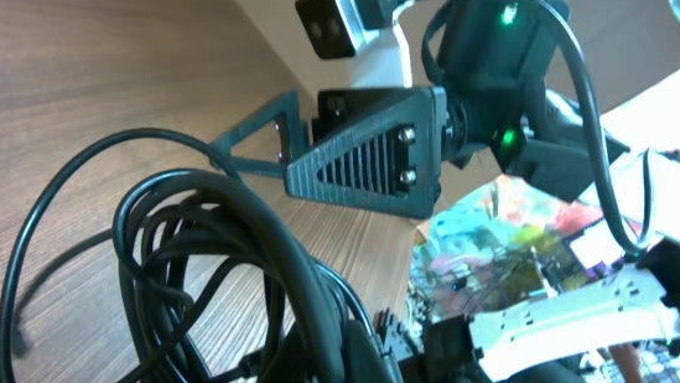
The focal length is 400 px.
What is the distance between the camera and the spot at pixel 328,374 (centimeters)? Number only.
7.0
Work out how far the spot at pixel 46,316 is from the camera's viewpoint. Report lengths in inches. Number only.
11.6
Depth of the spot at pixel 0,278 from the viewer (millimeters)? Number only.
285
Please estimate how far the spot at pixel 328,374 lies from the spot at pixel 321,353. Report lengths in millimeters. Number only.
4
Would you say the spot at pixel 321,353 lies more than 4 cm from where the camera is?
yes
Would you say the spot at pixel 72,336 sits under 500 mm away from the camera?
yes
